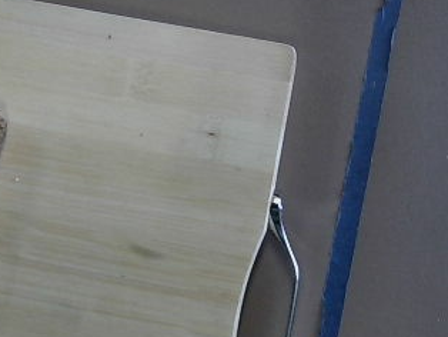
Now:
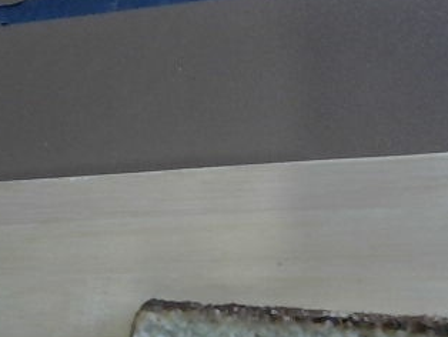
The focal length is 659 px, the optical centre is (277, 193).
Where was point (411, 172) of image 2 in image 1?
out of view
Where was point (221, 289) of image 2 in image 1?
out of view
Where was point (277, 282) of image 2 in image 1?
out of view
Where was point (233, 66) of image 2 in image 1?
out of view
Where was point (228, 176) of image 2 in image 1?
out of view
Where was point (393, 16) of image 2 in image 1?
out of view
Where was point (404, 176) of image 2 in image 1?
out of view
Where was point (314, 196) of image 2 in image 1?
out of view
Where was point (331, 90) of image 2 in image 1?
out of view
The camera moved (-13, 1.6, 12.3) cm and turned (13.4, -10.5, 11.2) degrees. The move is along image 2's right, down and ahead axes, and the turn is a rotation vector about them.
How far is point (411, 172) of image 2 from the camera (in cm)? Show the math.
Match in image 1: out of view, so can't triangulate
Depth by eye ≈ 20.4 cm
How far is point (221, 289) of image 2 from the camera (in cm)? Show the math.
Match in image 1: out of view, so can't triangulate
Depth by eye ≈ 21.0 cm
